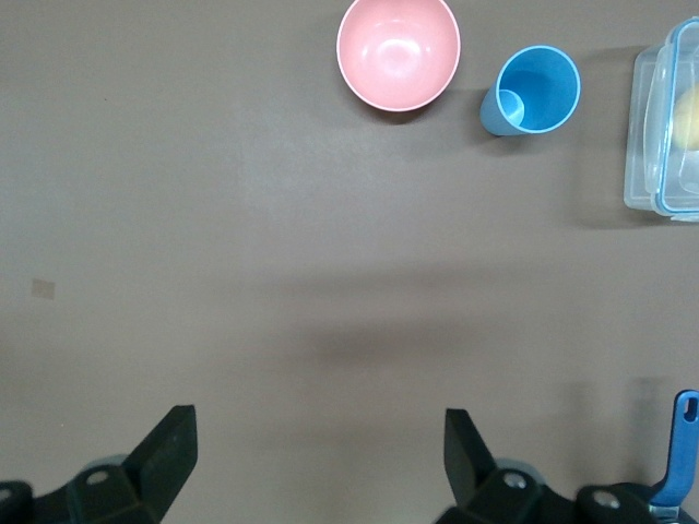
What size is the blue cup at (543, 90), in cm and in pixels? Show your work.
Real size ≈ 8.7 cm
Opposite edges: (489, 90), (580, 90)
Size in the image = 580 - 489 = 91 px
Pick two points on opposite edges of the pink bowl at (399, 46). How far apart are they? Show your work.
Real size ≈ 13.4 cm
Opposite edges: (338, 55), (459, 55)
Size in the image = 459 - 338 = 121 px
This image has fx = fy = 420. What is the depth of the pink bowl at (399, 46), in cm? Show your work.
Distance = focal length * real size / size in the image = 420 * 13.4 / 121 = 46.5 cm
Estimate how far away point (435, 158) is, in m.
0.53
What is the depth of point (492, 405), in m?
0.57
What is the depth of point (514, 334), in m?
0.56
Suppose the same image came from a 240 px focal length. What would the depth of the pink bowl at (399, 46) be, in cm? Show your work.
Distance = focal length * real size / size in the image = 240 * 13.4 / 121 = 26.6 cm
